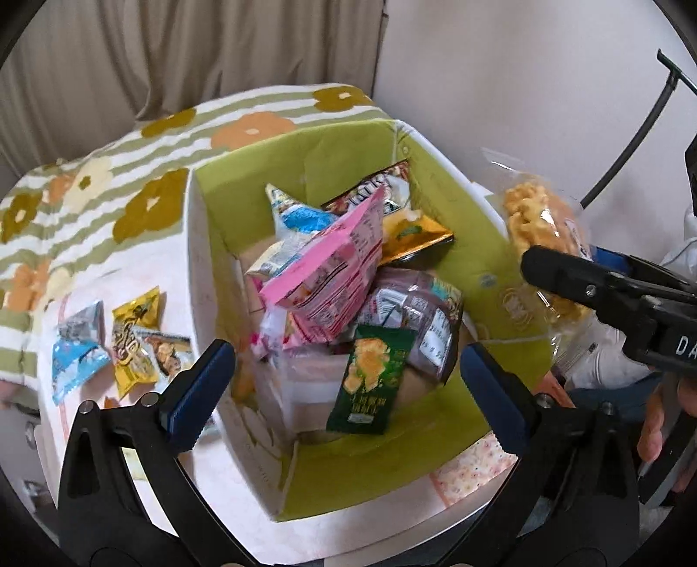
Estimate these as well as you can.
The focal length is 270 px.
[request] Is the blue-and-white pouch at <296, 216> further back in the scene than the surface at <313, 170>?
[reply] no
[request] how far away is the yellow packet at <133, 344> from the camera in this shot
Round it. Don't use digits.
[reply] twenty-one centimetres
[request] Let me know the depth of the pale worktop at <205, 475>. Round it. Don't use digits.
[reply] eighteen centimetres
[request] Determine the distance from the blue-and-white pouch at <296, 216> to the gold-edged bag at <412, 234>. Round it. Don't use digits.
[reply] twelve centimetres
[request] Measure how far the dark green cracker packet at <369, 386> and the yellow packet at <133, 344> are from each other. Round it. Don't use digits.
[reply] twenty-five centimetres
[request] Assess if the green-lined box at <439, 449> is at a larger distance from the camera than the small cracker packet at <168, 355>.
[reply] no
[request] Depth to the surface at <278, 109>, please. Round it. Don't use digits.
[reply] eighty-eight centimetres
